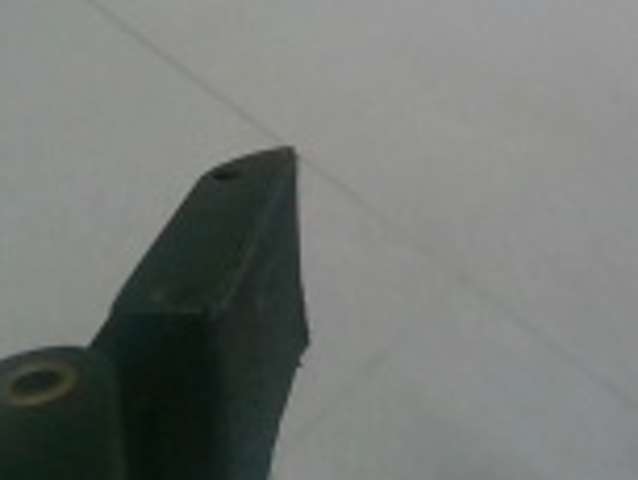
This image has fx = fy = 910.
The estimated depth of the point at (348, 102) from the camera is 219mm.
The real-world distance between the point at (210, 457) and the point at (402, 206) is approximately 127mm.
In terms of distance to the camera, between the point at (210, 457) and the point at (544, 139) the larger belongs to the point at (544, 139).
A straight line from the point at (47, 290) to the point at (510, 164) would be 104mm long.
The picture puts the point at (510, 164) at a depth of 200mm.
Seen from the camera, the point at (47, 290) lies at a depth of 202mm.
